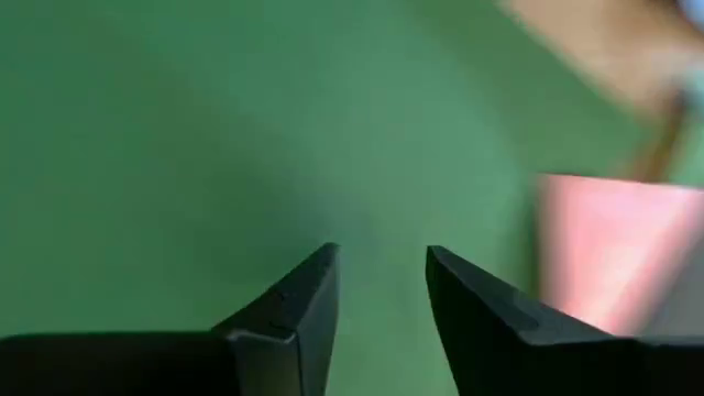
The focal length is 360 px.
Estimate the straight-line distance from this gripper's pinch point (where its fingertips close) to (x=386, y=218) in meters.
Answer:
0.02

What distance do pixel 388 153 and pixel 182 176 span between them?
65 millimetres

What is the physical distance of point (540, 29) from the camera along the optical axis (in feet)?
0.47

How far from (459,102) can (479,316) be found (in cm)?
8.3

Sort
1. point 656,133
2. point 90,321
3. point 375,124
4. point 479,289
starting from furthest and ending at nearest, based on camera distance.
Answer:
point 656,133 > point 375,124 > point 90,321 > point 479,289

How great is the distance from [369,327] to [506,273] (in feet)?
0.18

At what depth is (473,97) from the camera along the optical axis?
131 millimetres

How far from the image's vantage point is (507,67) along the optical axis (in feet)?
0.45

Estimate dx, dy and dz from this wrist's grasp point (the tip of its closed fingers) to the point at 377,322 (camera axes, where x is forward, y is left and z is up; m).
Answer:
(0.006, 0.002, -0.021)

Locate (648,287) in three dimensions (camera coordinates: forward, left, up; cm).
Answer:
(14.4, -12.0, -3.6)

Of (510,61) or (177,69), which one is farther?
(510,61)

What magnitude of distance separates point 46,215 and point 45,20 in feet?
0.18

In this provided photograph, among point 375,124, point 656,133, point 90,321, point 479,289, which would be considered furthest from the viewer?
point 656,133

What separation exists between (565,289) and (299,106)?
4.65 inches

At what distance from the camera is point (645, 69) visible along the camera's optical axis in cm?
15.5

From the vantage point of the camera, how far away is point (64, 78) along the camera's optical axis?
98 millimetres

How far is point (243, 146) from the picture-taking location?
0.11 meters

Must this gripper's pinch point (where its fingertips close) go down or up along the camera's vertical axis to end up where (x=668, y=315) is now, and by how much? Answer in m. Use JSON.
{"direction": "down", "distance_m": 0.029}

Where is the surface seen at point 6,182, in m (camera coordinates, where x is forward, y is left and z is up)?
(0.093, 0.091, 0.005)

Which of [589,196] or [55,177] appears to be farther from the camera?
[589,196]

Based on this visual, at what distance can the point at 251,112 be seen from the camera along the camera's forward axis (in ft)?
0.36

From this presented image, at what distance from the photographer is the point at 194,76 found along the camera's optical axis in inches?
4.19

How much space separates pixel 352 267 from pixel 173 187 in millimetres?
59

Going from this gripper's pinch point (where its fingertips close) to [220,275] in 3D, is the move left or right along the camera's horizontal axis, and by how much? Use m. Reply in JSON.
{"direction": "left", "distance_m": 0.049}

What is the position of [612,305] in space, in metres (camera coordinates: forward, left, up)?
(0.139, -0.102, -0.041)

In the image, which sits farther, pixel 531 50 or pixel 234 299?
pixel 531 50

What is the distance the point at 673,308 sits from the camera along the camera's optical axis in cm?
14.6
